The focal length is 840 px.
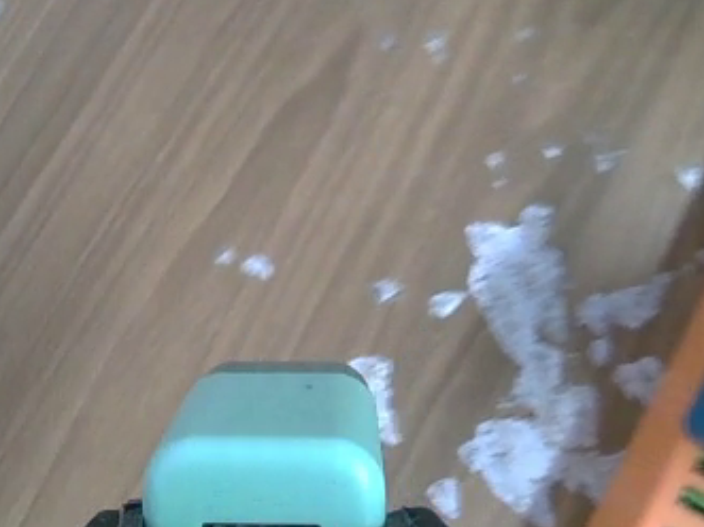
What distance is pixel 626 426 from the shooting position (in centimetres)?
25.4

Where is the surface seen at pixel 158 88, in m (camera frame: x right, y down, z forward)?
(-0.062, -0.056, 0.263)

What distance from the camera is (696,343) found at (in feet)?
0.809

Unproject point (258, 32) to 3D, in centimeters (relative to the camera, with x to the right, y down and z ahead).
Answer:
(-3.0, -7.4, 26.8)

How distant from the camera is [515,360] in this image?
0.255 meters

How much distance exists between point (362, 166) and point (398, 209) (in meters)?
0.017

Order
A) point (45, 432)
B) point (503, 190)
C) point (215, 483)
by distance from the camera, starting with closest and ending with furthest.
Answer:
point (215, 483), point (45, 432), point (503, 190)

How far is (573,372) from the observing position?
256 millimetres

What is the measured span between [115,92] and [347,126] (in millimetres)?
75

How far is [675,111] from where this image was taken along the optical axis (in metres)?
0.271

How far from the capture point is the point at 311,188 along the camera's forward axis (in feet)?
0.854

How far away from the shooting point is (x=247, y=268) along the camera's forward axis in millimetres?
255

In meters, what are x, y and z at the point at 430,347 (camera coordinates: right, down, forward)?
(0.023, 0.025, 0.255)

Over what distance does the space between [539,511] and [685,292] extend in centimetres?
7.9

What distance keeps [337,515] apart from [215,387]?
0.087 ft

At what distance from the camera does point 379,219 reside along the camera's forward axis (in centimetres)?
26.0

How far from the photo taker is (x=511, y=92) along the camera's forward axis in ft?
0.883

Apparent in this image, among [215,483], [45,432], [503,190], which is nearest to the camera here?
[215,483]

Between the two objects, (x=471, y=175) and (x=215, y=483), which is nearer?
(x=215, y=483)

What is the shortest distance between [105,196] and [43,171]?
2.2 cm

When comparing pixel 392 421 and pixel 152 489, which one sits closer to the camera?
pixel 152 489

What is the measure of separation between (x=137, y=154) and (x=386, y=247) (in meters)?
0.083

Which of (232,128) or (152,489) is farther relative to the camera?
(232,128)
